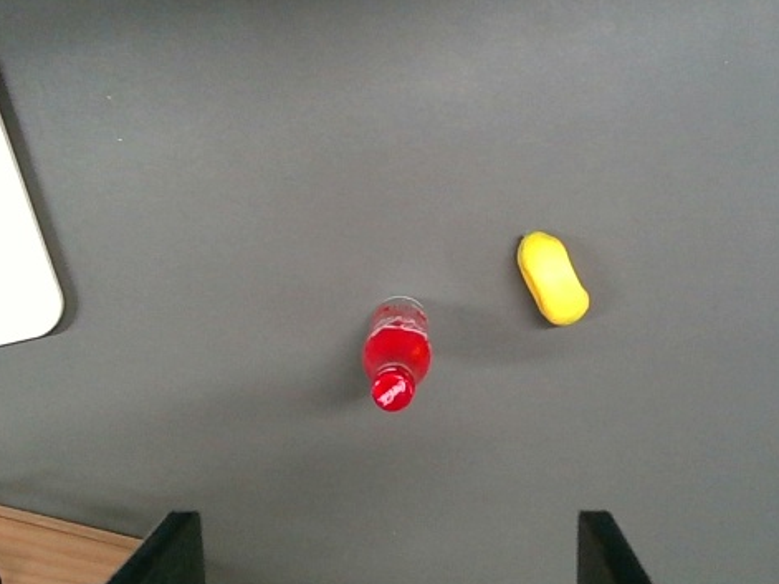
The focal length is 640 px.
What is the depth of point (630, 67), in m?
0.552
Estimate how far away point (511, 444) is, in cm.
61.8
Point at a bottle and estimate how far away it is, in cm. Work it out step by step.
Pixel: (399, 341)
Endpoints: (364, 354), (430, 354)
Size in the image = 430 - 364 = 66 px
True size ≈ 4.9 cm
Distance from the camera = focal length · true size / size in the image = 640 · 4.9 / 66 = 47.5 cm
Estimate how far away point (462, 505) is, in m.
0.629
